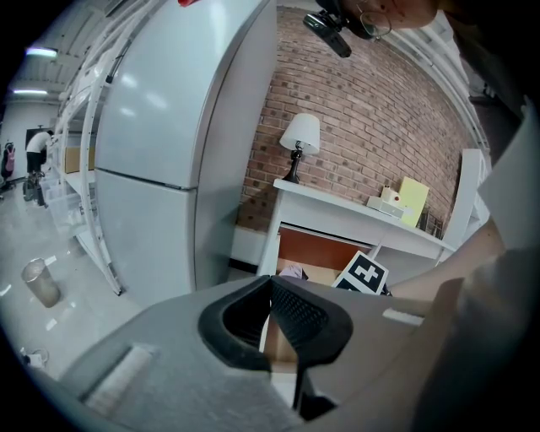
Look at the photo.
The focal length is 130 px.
Operator: I'd like the distance from the camera to the lamp at (x=299, y=139). [inches]
Robot: 20.5 inches.
Operator: Say whether the grey fridge at (x=161, y=153) is located less than 3.5 inches from the camera that shot this. (yes/no)
Robot: No.
Operator: Point (x=318, y=219) or point (x=197, y=150), farther from camera?
Robot: Point (x=318, y=219).
Operator: I'd like to know the distance between point (x=318, y=219) and the lamp at (x=299, y=139). [inches]
Robot: 16.8 inches.
Operator: Distance from camera to point (x=386, y=227): does it exceed 20 inches? (yes/no)
Robot: No.
Operator: Please report the distance between the lens and point (x=162, y=282). [inches]
Robot: 12.3 inches.
